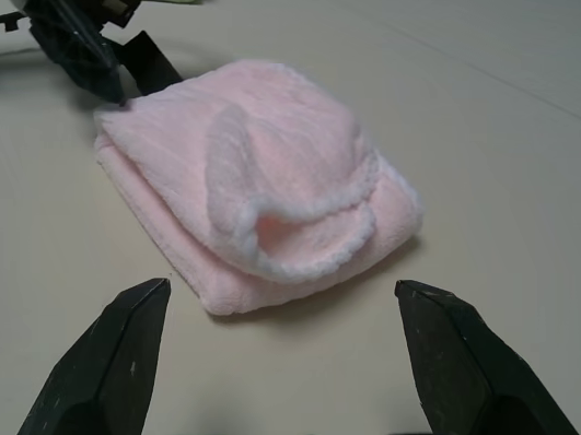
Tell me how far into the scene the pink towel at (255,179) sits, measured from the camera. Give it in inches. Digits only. 7.8
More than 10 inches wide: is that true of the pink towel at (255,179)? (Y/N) N
